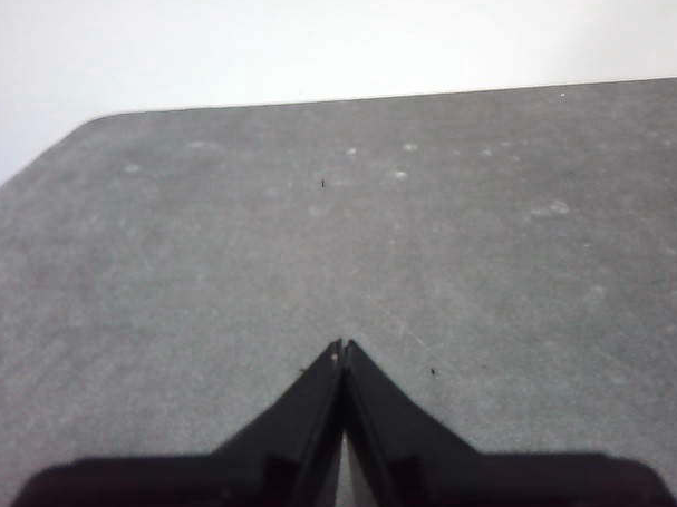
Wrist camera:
1. Find the real distance, not the image one, between the spot at column 302, row 358 and the spot at column 147, row 38.
It comes to 57.0 centimetres.
2. Give me the range from the camera to the spot at column 302, row 358.
29.5 centimetres from the camera.
3. Figure out whether the spot at column 571, row 457 or the spot at column 528, row 210 is nearer the camera.
I'd say the spot at column 571, row 457.
4. Need depth of the spot at column 211, row 237 from the camera.
It's 41.8 centimetres away.
5. What's the range from the camera to the spot at column 147, row 38?
That's 68.1 centimetres.
6. Judging from the image, how far is the spot at column 211, row 237 from the spot at column 571, row 457?
Around 38.6 centimetres, point to point.
7. Judging from the image, how far is the spot at column 185, row 261 from the spot at column 166, row 176?
That's roughly 17.6 centimetres.
